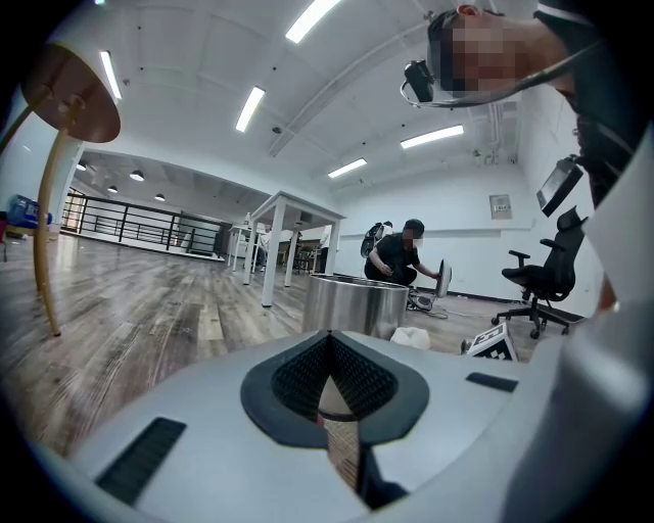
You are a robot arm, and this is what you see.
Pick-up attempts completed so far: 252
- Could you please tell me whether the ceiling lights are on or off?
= Switched on
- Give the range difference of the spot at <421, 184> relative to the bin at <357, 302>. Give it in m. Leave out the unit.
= 3.22
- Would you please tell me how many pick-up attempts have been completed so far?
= So far, 252 pick-up attempts have been completed.
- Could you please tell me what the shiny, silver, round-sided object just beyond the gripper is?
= It is a round metal container, like a bin or a large pot.
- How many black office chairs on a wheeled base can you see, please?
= One
